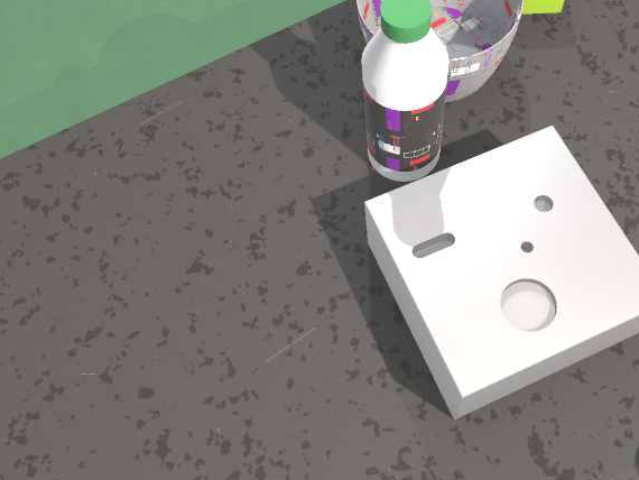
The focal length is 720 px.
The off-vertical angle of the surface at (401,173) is 0°.
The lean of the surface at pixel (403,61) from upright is 26°.
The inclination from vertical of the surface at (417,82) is 26°.
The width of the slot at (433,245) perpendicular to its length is 0.01 m.
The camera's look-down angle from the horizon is 65°.
